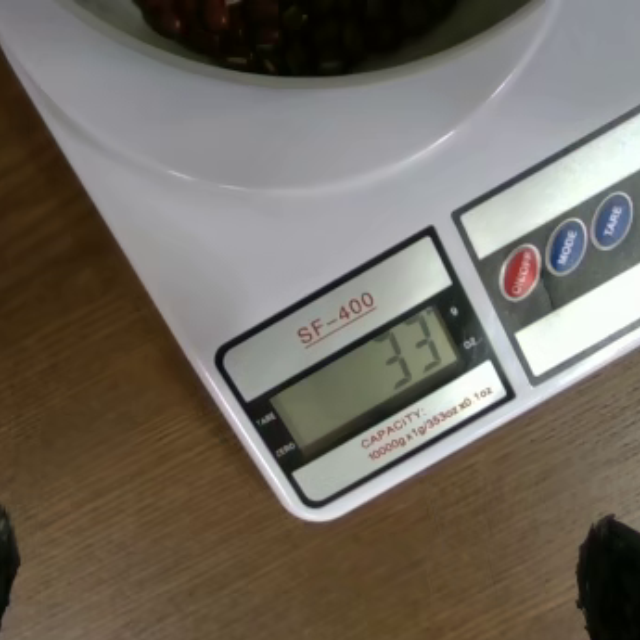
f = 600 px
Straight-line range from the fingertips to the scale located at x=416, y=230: 4 inches.
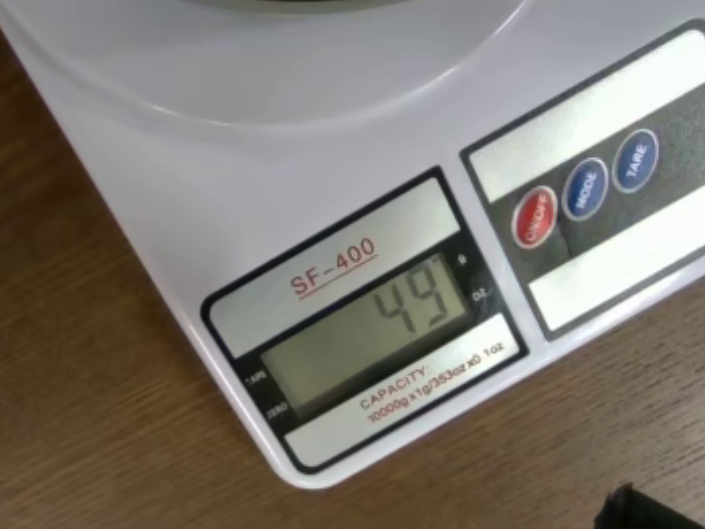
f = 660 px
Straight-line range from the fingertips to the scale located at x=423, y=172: 4 inches.
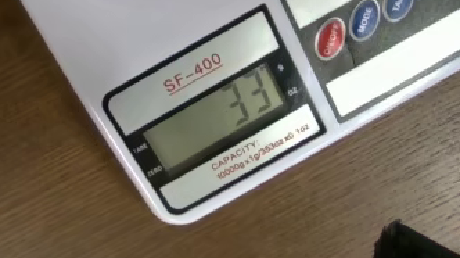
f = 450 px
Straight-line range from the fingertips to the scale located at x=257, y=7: 4 inches.
